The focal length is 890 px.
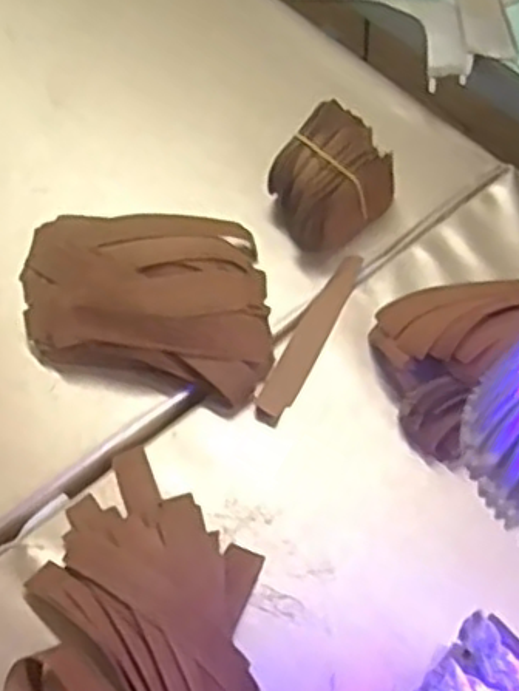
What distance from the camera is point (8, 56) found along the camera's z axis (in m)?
0.630

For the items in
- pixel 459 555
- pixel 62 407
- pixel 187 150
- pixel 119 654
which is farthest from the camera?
pixel 187 150

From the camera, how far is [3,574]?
1.419 feet

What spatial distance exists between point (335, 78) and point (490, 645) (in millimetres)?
428

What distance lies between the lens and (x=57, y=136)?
23.40 inches

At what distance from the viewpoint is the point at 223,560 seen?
43.2 centimetres

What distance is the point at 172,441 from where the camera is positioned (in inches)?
18.61

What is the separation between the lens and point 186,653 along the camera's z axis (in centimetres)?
39.1

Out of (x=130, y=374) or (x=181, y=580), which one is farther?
(x=130, y=374)

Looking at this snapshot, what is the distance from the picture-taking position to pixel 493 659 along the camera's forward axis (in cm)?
31.1

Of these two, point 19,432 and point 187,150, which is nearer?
point 19,432

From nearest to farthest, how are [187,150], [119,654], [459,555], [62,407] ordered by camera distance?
[119,654]
[459,555]
[62,407]
[187,150]

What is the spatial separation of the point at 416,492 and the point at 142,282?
0.186m

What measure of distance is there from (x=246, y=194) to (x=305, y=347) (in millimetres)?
124

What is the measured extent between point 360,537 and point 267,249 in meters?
0.193

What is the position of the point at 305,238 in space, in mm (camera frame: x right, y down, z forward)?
(27, -64, 530)

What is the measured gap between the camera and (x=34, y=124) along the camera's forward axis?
59.9 cm

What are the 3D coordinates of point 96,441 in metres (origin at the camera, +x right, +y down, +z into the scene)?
(-0.089, 0.052, 0.482)

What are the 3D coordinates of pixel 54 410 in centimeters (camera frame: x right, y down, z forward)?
(-11.3, 3.6, 48.9)

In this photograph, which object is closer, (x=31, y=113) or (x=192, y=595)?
(x=192, y=595)

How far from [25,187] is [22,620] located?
0.280 metres

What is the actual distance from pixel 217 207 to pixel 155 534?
22.8 cm

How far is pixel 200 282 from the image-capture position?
1.619ft
